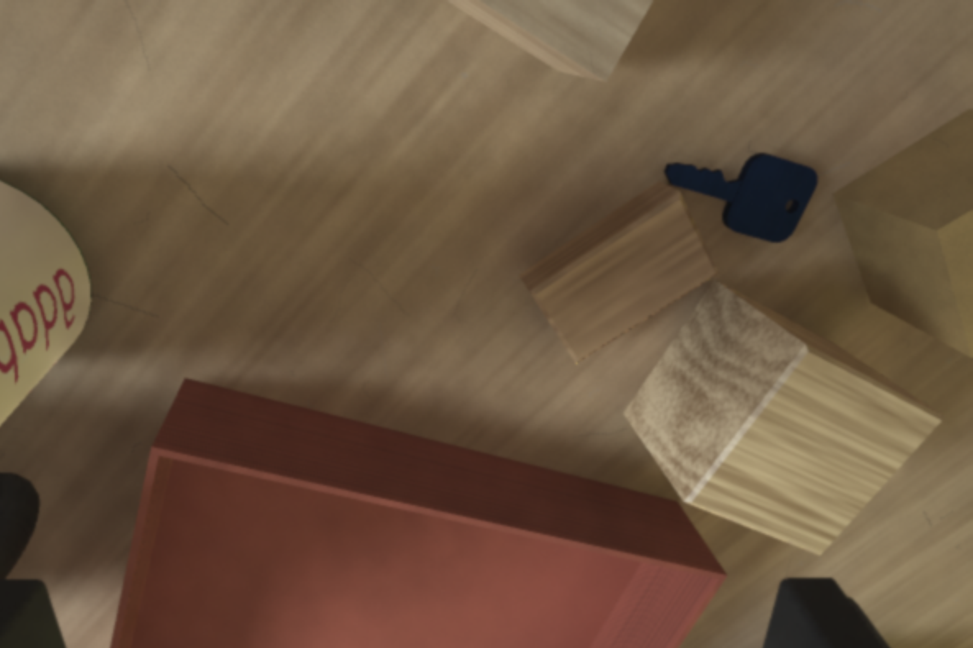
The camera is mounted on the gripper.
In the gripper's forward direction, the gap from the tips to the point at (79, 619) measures 11.4cm.
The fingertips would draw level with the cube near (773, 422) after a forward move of 8.5cm.
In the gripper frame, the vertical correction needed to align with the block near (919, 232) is 2.7cm up.
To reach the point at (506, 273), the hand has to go right.
